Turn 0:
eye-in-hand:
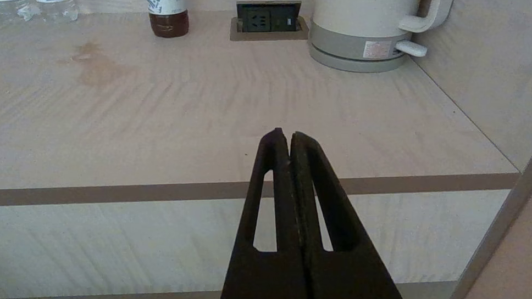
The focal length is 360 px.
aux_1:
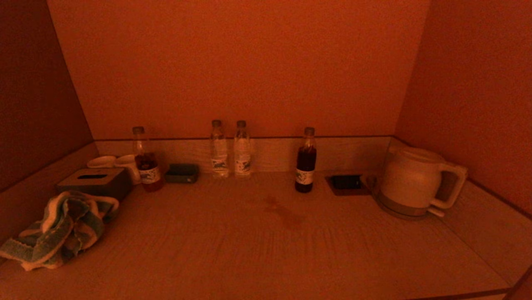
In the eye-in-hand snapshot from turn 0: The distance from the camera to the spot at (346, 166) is 30 centimeters.
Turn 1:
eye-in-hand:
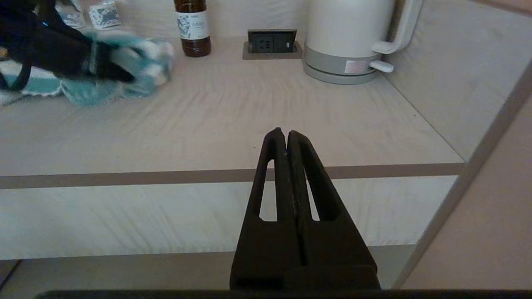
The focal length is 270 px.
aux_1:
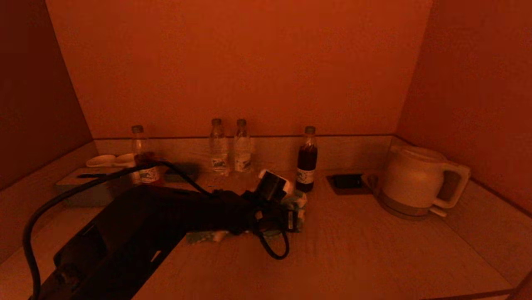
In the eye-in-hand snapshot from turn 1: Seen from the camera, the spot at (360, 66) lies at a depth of 43 centimeters.
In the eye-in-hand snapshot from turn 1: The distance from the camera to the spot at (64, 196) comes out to 27 centimeters.
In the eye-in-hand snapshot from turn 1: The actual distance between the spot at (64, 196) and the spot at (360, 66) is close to 43 centimeters.
